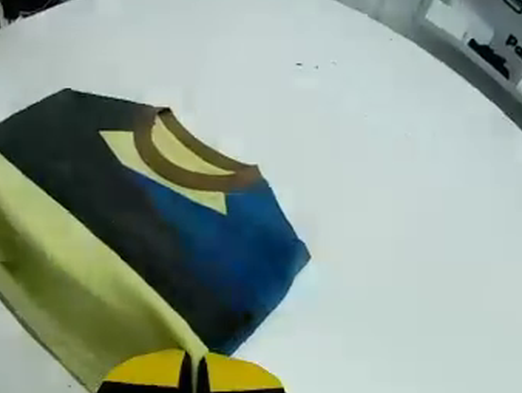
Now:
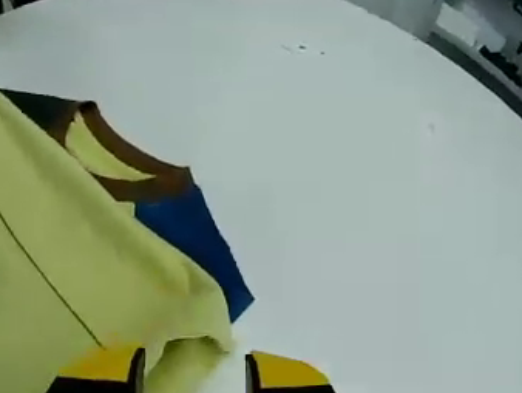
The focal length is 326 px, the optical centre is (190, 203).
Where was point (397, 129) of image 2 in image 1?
[388, 146]
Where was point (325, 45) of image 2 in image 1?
[320, 58]
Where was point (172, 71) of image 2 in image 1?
[180, 96]
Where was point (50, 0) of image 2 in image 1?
[49, 12]
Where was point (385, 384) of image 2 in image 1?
[373, 381]
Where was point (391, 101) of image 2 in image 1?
[383, 116]
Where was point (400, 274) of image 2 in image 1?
[387, 287]
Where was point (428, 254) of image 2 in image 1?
[412, 268]
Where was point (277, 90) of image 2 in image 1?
[278, 113]
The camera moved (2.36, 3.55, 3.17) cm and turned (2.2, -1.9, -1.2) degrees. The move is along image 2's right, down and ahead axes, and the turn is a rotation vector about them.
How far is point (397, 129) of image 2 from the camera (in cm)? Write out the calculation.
In image 1: (388, 146)
Lens distortion: too large to triangulate
Depth by eye ≈ 34.0 cm
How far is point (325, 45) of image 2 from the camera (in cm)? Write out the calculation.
In image 1: (320, 58)
Lens distortion: too large to triangulate
Depth by eye ≈ 47.1 cm
